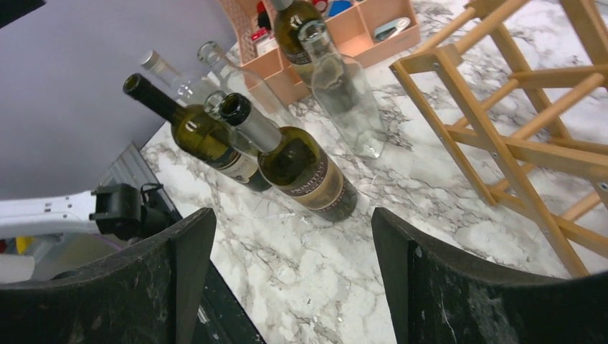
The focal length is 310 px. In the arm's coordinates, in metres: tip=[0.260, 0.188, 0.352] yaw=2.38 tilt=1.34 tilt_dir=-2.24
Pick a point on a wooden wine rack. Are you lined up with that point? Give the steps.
Wooden wine rack: pixel (577, 158)
Spot straight below the gripper: (397, 285)
Gap right in the image ≈ 0.160 m
Gap up in the image ≈ 0.053 m
Image right, in the arm's axes = (cos(yaw), sin(yaw)) = (cos(2.38), sin(2.38)) = (-0.724, 0.690)
Image up, in the arm's axes = (-sin(yaw), cos(yaw)) = (-0.690, -0.724)
Move = gap right × image right + gap up × image up = 0.160 × (-0.724, 0.690) + 0.053 × (-0.690, -0.724) = (-0.152, 0.072) m
Goal = tip + move = (0.260, 0.188) + (-0.152, 0.072) = (0.108, 0.260) m
Distance to move = √((-0.152)² + 0.072²) = 0.168 m
Lined up (within 0.02 m)? 0.168 ≥ 0.02, so no
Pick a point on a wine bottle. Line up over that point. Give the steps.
Wine bottle: pixel (296, 17)
Spot straight below the gripper: (397, 285)
Gap right in the image ≈ -0.058 m
Gap up in the image ≈ 0.315 m
Image right, in the arm's axes = (cos(yaw), sin(yaw)) = (cos(2.38), sin(2.38)) = (-0.724, 0.690)
Image up, in the arm's axes = (-sin(yaw), cos(yaw)) = (-0.690, -0.724)
Move = gap right × image right + gap up × image up = -0.058 × (-0.724, 0.690) + 0.315 × (-0.690, -0.724) = (-0.175, -0.268) m
Goal = tip + move = (0.260, 0.188) + (-0.175, -0.268) = (0.085, -0.080) m
Distance to move = √((-0.175)² + (-0.268)²) = 0.320 m
Lined up before moving (within 0.02 m)? 0.320 ≥ 0.02, so no
